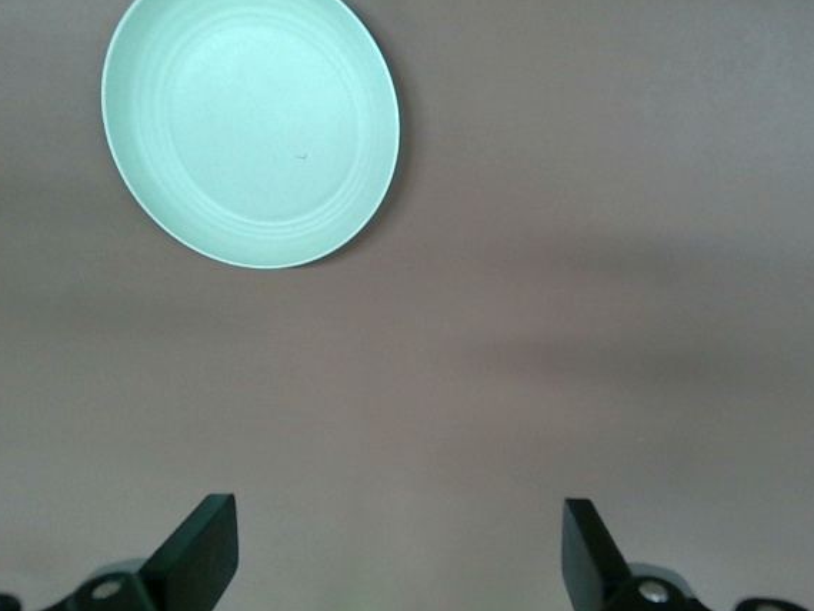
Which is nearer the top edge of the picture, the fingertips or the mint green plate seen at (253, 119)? The mint green plate seen at (253, 119).
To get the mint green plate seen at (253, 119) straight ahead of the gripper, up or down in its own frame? Up.
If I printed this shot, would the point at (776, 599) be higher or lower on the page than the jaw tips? Lower.
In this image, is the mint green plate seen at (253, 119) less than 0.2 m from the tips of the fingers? No.
